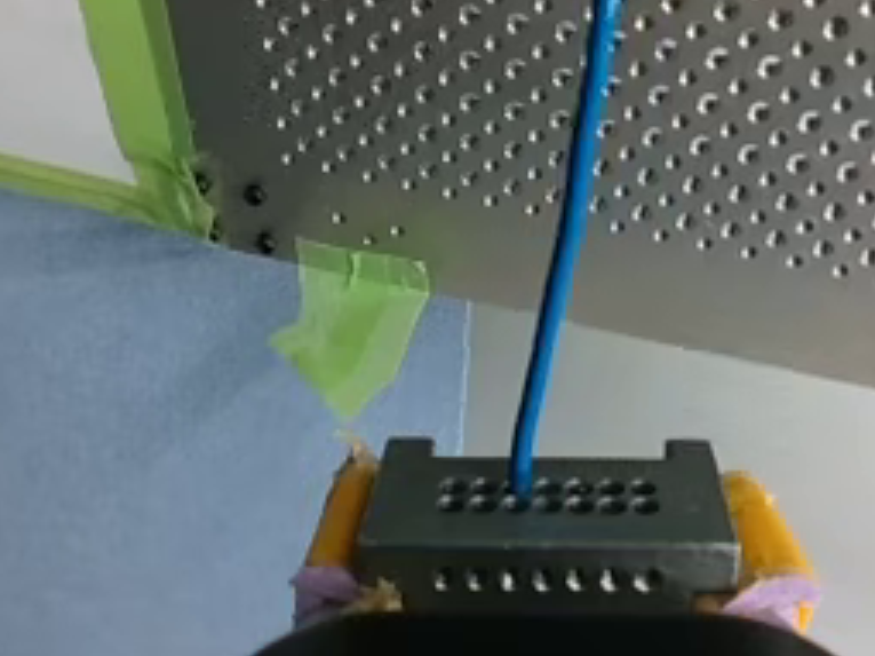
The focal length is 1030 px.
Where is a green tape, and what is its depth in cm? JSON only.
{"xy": [362, 290], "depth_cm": 54.1}
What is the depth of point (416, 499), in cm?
11.5
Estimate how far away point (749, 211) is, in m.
0.445
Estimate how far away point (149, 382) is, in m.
0.674
